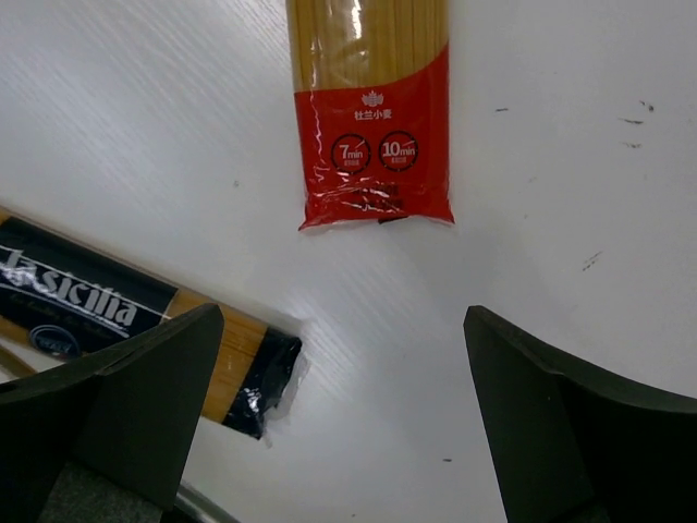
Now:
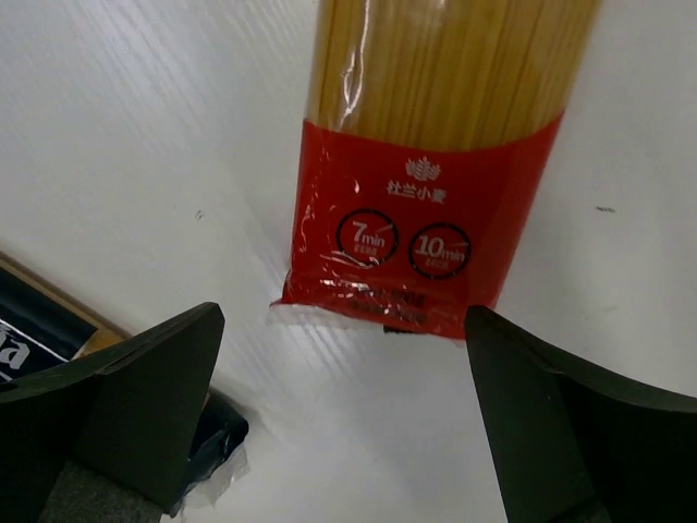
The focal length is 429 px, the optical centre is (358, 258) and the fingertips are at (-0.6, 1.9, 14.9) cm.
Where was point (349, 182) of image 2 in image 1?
[330, 121]
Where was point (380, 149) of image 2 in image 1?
[344, 93]
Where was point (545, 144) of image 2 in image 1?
[442, 64]
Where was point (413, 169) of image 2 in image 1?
[367, 100]
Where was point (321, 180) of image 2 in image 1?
[313, 124]
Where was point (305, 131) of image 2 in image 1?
[296, 99]
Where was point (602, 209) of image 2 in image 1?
[500, 110]
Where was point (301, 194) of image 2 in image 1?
[303, 139]
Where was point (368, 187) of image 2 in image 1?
[343, 120]
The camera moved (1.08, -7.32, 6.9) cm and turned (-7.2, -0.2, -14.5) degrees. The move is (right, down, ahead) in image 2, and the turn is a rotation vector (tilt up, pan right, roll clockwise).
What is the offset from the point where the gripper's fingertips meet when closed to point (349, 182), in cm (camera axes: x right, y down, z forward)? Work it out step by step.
Match in image 1: (330, 121)
Lens distortion: small
Without the rotation = (330, 121) rotated by (7.2, 0.2, 14.5) degrees = (374, 57)
Parallax in y = 57 - 182 = -125 px
Pixels from centre = 57 - 258 = -201 px
Depth = (focal length × move down - pixels from centre × move ahead) / parallax = (429 × (-7.32) - (-201) × 6.9) / (-125) = (-3140.28 - (-1386.9)) / (-125) = -1753.38 / (-125) = 14.0 cm
Right of the camera = (x - centre x) × depth / focal length = (349 - 358) × 14.0 / 429 = -0.3 cm
Down from the camera = (y - centre y) × depth / focal length = (182 - 258) × 14.0 / 429 = -2.5 cm
From the fingertips = (right, down, depth) - fingertips = (-0.3, -2.5, 14.0) - (-0.6, 1.9, 14.9) = (0.3, -4.4, -0.9) cm
Between the fingers? no
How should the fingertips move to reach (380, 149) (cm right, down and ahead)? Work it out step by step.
Match in image 1: (344, 93)
Lens distortion: small
Without the rotation = (344, 93) rotated by (7.2, 0.2, 14.5) degrees = (396, 30)
Parallax in y = 30 - 149 = -119 px
Pixels from centre = 30 - 258 = -228 px
Depth = (focal length × move down - pixels from centre × move ahead) / parallax = (429 × (-7.32) - (-228) × 6.9) / (-119) = (-3140.28 - (-1573.2)) / (-119) = -1567.08 / (-119) = 13.2 cm
Right of the camera = (x - centre x) × depth / focal length = (380 - 358) × 13.2 / 429 = 0.7 cm
Down from the camera = (y - centre y) × depth / focal length = (149 - 258) × 13.2 / 429 = -3.4 cm
From the fingertips = (right, down, depth) - fingertips = (0.7, -3.4, 13.2) - (-0.6, 1.9, 14.9) = (1.3, -5.3, -1.7) cm
Between the fingers? no
